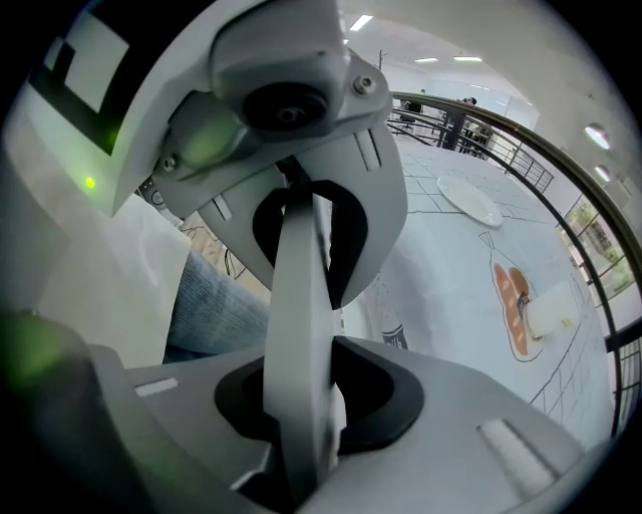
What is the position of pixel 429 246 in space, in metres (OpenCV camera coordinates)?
(0.134, -0.017, 0.164)

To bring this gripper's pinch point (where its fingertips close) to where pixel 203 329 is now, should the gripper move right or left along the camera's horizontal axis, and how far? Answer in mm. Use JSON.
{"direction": "left", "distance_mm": 195}

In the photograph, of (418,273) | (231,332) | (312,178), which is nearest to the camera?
(312,178)

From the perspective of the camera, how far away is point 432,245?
0.539 feet

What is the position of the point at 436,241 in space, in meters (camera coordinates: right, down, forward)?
(0.149, -0.024, 0.167)

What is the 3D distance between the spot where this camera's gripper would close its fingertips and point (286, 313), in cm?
6.8

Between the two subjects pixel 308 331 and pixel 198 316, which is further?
pixel 198 316

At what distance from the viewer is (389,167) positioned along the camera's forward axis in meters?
0.063

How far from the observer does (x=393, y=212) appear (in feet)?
0.250

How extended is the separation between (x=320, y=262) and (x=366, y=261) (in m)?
0.036

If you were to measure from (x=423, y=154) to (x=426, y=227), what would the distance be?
362mm

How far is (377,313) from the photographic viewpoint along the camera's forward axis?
0.252 metres

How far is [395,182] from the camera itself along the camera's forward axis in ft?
0.219

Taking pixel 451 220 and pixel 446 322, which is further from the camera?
pixel 451 220

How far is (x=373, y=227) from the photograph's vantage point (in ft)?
0.271

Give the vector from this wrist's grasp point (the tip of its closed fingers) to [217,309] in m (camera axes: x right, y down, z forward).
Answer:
(-0.172, 0.032, 0.118)

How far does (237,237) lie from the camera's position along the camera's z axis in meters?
0.087

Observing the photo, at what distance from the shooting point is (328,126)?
4.9cm

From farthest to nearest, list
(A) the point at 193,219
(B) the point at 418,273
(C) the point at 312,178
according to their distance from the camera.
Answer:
1. (A) the point at 193,219
2. (B) the point at 418,273
3. (C) the point at 312,178

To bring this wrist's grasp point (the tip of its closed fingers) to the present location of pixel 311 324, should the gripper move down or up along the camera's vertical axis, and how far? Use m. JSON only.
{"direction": "up", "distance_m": 0.032}

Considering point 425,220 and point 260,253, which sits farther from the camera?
point 425,220

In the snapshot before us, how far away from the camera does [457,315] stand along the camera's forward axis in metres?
0.115

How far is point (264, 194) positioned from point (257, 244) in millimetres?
33

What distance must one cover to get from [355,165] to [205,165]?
0.069m

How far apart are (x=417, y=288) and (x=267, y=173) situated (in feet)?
0.530

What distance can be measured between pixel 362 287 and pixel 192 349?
0.329m

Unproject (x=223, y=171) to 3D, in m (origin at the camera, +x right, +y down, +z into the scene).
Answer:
(-0.048, -0.044, 0.061)
